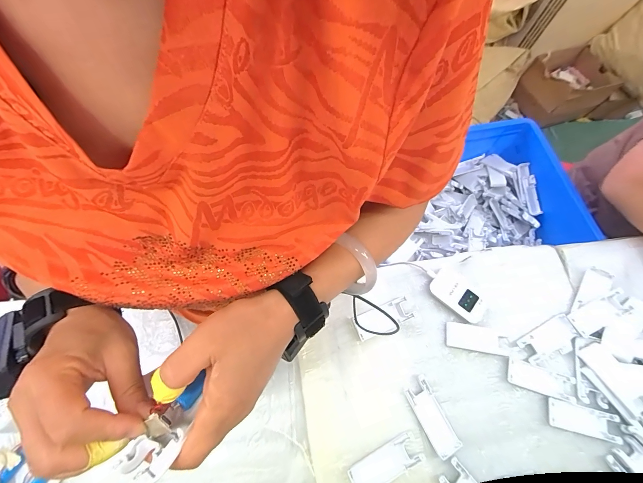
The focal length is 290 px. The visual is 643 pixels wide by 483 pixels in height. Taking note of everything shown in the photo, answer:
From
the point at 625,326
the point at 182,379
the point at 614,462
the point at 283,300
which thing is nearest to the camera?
the point at 182,379

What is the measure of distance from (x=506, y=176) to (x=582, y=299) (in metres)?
0.402

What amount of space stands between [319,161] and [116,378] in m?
0.211

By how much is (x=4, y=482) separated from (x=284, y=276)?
1.640 feet

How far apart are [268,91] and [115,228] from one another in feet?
0.459

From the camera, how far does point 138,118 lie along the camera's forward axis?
15.3 centimetres

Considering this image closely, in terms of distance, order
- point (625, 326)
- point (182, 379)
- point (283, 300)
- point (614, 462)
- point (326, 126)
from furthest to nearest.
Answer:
point (625, 326), point (614, 462), point (283, 300), point (182, 379), point (326, 126)

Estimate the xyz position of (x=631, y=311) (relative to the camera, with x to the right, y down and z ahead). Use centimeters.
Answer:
(53.5, 12.2, 49.9)

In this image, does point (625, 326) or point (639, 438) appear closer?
point (639, 438)

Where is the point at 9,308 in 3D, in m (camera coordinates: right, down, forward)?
(-0.532, 0.113, 0.493)

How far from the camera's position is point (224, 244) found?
0.693ft

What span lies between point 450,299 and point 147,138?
0.498 m

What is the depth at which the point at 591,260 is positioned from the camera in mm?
557

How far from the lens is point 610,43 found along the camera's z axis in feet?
4.741

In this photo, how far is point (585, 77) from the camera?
1583 millimetres

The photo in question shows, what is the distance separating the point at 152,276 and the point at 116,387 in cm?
8.1

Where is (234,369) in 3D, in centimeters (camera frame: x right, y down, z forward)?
(-5.8, 8.5, 19.4)

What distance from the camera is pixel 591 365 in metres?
0.476

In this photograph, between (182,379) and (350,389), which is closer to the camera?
(182,379)

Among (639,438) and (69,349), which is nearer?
(69,349)

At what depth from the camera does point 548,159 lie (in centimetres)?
73.6

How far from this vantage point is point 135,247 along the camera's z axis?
20.9 cm

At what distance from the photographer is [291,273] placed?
0.719 ft
